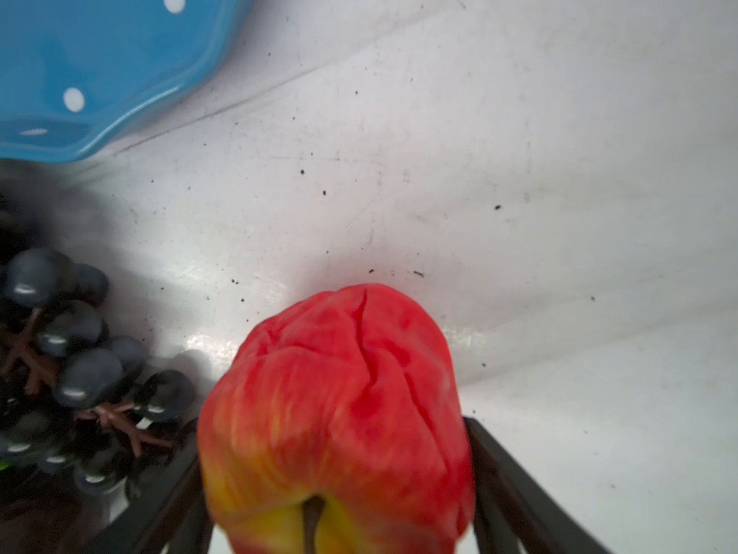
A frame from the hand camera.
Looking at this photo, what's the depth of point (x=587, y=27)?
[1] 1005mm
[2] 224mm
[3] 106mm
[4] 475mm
3
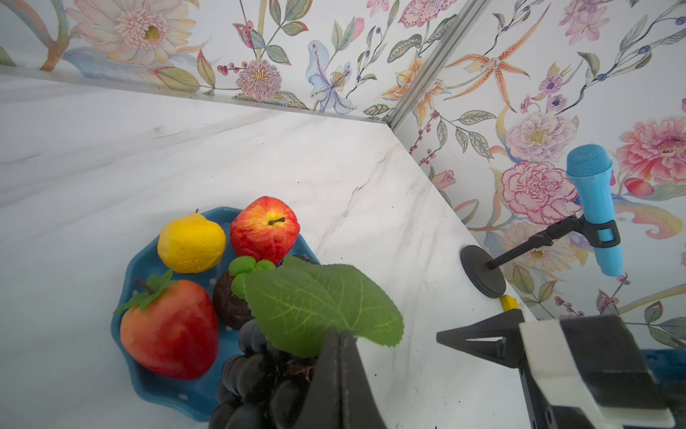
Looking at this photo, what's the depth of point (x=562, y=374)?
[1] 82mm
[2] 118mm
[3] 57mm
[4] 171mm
2
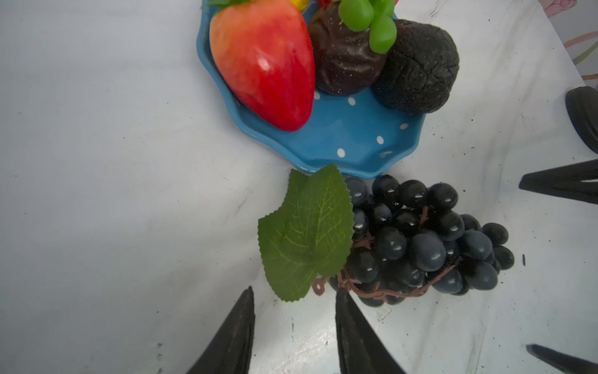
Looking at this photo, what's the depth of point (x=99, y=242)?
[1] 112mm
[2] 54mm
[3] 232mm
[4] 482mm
1
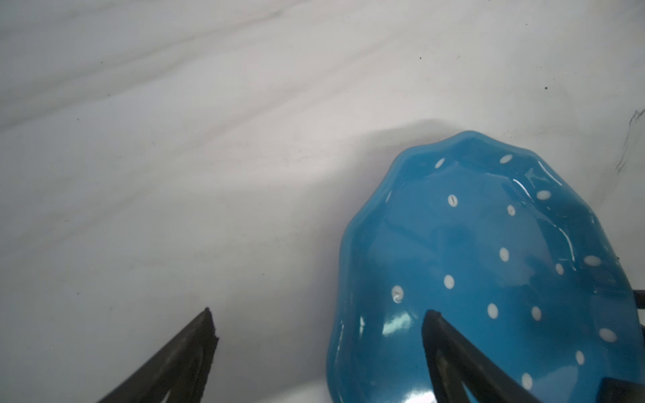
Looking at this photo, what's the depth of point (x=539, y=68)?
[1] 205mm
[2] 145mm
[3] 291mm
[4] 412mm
1
